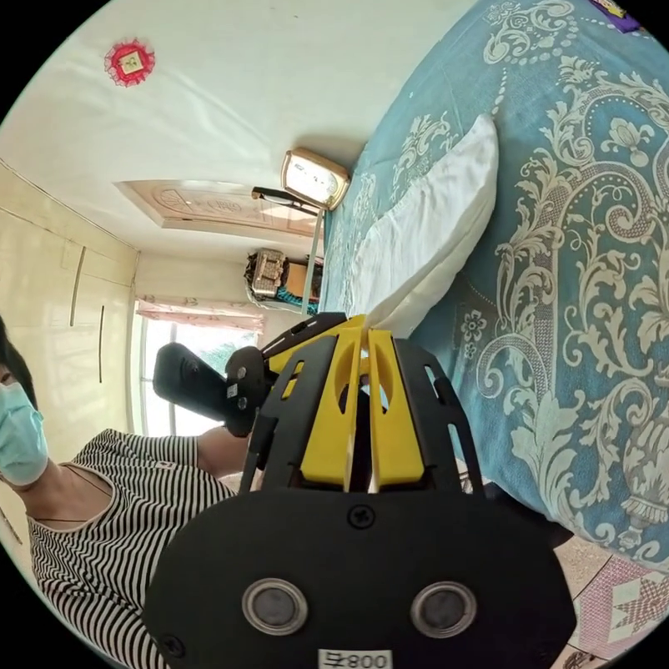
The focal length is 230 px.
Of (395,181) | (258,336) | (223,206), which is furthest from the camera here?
(258,336)

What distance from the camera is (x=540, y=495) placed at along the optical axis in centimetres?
13.7

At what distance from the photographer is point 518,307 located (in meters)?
0.220

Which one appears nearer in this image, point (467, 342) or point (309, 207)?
point (467, 342)

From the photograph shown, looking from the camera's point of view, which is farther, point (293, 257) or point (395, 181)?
point (293, 257)

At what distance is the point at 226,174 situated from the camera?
4.765 feet

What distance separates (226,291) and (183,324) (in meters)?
0.982

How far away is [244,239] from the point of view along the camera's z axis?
287.8 cm

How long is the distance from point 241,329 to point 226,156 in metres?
3.048

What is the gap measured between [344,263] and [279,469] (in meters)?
1.143

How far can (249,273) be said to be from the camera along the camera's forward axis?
3.236 metres

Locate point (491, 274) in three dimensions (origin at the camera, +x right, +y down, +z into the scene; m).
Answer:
(0.214, -0.083, 0.267)

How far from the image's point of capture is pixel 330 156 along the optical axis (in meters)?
1.175

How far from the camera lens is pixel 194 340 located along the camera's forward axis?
4024mm

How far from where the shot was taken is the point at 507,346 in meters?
0.230

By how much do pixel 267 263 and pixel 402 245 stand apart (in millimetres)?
2923

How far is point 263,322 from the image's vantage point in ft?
13.203

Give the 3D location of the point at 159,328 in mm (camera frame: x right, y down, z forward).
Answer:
(-3405, -122, 3862)

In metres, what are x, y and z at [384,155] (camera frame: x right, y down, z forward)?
(0.173, -0.695, 0.735)

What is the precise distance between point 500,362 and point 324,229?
166.2cm

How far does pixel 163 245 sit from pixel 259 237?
1.871m

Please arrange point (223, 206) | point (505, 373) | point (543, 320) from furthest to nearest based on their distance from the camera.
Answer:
point (223, 206) > point (505, 373) > point (543, 320)
